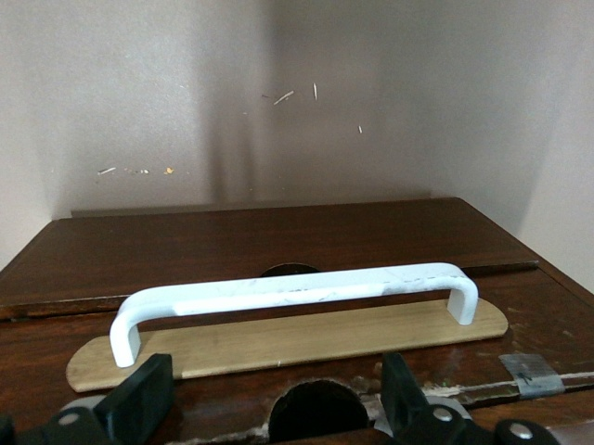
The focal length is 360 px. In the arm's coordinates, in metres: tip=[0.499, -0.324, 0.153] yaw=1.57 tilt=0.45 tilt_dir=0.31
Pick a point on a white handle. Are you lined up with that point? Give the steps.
White handle: pixel (298, 295)
Spot straight below the gripper: (277, 362)
Error right in the image ≈ 0.011 m
Error up in the image ≈ 0.035 m
Image right, in the arm's axes = (cos(yaw), sin(yaw)) = (cos(1.57), sin(1.57)) = (0.001, 1.000)
Image up, in the arm's axes = (-sin(yaw), cos(yaw)) = (-1.000, 0.001)
Move = error right × image right + error up × image up = 0.011 × (0.001, 1.000) + 0.035 × (-1.000, 0.001) = (-0.035, 0.011) m
Goal = tip + move = (0.499, -0.324) + (-0.035, 0.011) = (0.464, -0.313) m
Length of the move = √((-0.035)² + 0.011²) = 0.037 m
Lined up (within 0.02 m)? 0.037 ≥ 0.02, so no
